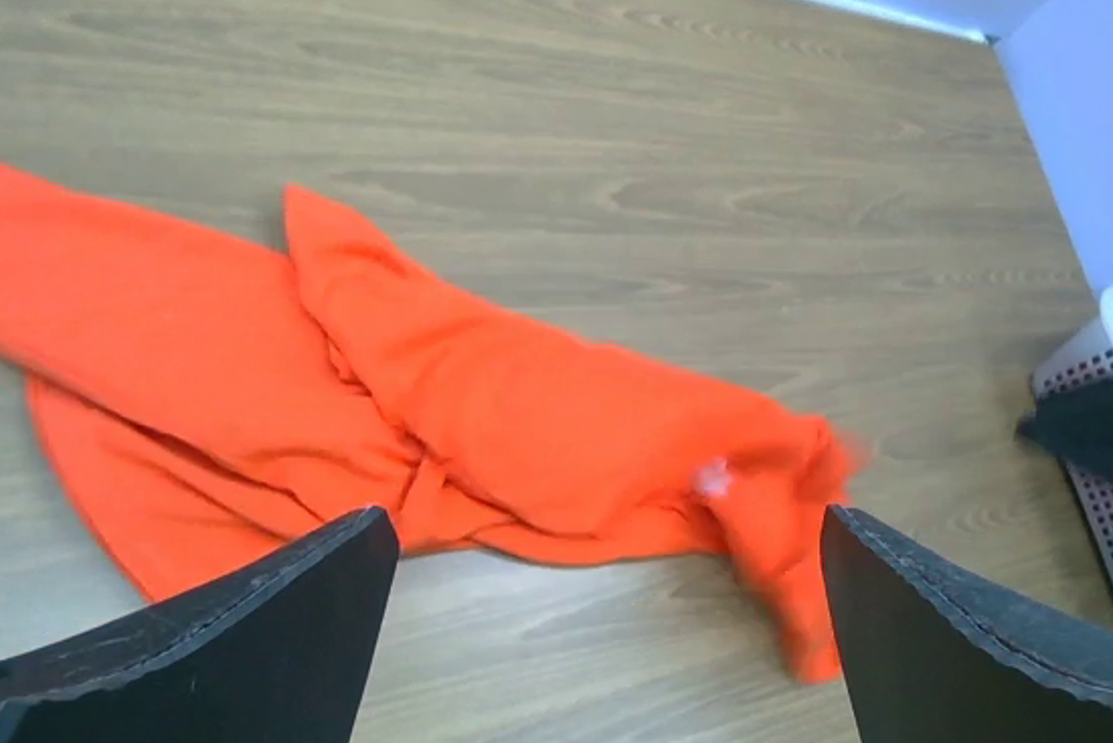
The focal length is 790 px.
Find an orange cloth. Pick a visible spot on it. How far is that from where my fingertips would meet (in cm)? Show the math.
Where the fingertips would meet: at (605, 523), depth ~ 14.9 cm
Orange cloth: at (233, 393), depth ~ 39.6 cm
Forward = object depth - fingertip depth = 39.6 - 14.9 = 24.7 cm
Right of the fingertips ~ -19.7 cm
Down from the fingertips ~ -3.8 cm
Straight-line distance = sqrt(forward**2 + right**2 + down**2) = sqrt(24.7**2 + (-19.7)**2 + (-3.8)**2) = 31.8 cm
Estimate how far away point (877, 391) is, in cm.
62.5
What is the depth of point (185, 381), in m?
0.390
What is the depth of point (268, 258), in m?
0.433
